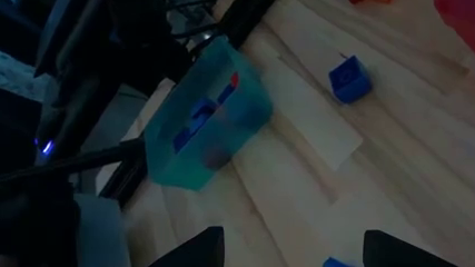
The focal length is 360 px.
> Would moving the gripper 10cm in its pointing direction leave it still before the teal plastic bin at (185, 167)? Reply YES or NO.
YES.
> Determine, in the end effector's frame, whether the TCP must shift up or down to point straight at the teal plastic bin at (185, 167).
Down.
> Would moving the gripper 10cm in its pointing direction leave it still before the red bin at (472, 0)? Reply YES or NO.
YES.
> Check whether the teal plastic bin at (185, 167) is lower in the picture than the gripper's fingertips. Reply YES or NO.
NO.
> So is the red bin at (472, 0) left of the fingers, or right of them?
Right.
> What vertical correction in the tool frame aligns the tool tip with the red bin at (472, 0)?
Up 8.6cm.
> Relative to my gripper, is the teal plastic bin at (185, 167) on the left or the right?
Left.
